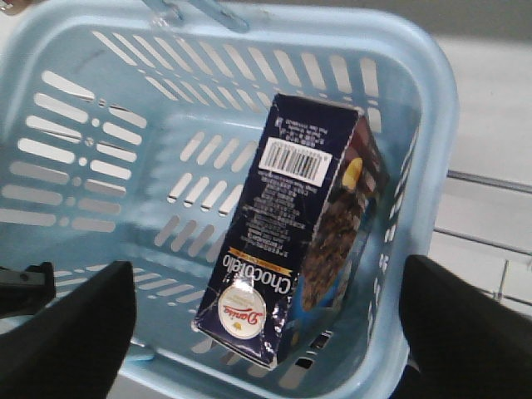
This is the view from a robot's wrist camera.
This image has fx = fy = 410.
> For the light blue basket at <131, 118>, the stationary target, which direction must the handle at <228, 16> be moved horizontally in the image?
left
> When the handle at <228, 16> is moved to the light blue basket at <131, 118>, is the motion up or down in the image?
down
> would the handle at <228, 16> travel farther from the camera or closer to it on its way to the light blue basket at <131, 118>?
farther
